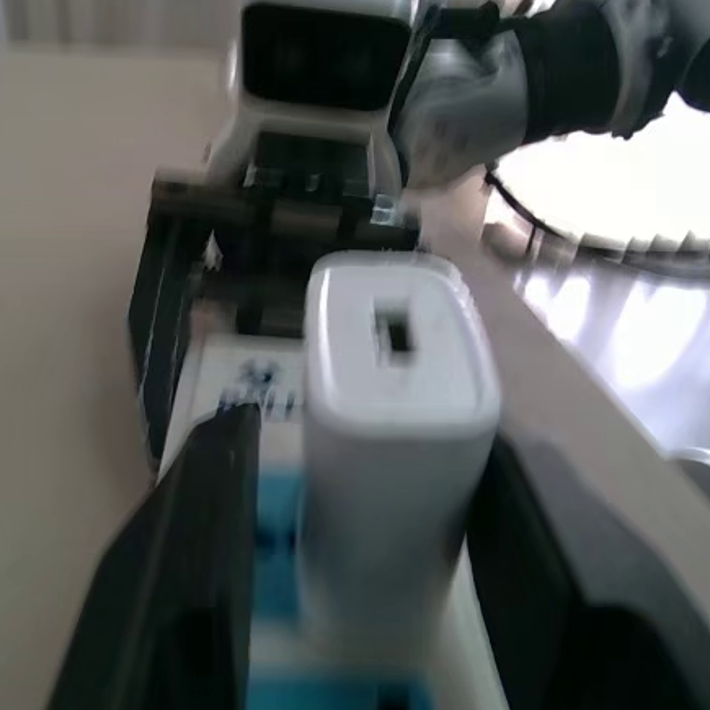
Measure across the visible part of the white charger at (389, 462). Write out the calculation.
Real span ≈ 2.3 cm
Edge pixels: (304, 459), (485, 466)
Span in the image = √((485 - 304)² + (466 - 459)²) = 181 px
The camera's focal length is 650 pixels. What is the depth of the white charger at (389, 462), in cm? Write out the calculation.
Distance = focal length · real span / span in the image = 650 · 2.3 / 181 = 8.3 cm
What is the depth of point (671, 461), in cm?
19.5
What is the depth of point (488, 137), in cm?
27.0
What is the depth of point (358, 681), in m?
0.099
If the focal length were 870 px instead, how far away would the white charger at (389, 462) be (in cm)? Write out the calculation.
Distance = focal length · real span / span in the image = 870 · 2.3 / 181 = 11.1 cm
